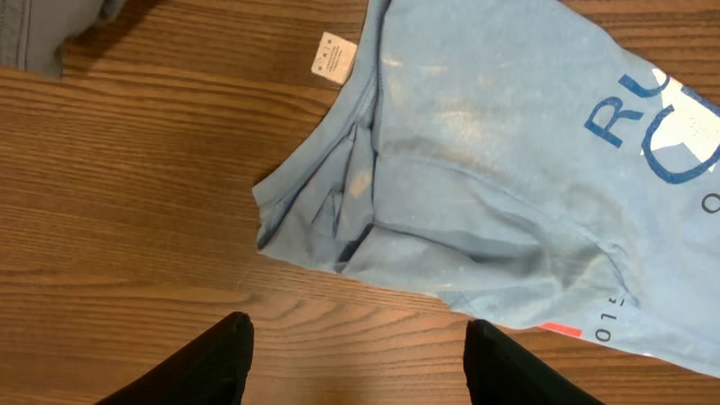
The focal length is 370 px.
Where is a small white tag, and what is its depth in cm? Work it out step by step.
Position in the image: (333, 57)
Edges: (328, 77), (341, 38)
Size in the image = √((341 - 328)² + (77 - 38)²) = 41 px
Actual size ≈ 2.6 cm
Distance from the camera = focal length · actual size / size in the image = 370 · 2.6 / 41 = 23.5 cm
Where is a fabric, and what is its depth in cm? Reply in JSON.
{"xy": [496, 185], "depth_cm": 26.3}
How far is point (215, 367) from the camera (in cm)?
7.3
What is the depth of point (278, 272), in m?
0.285
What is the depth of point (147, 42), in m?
0.233
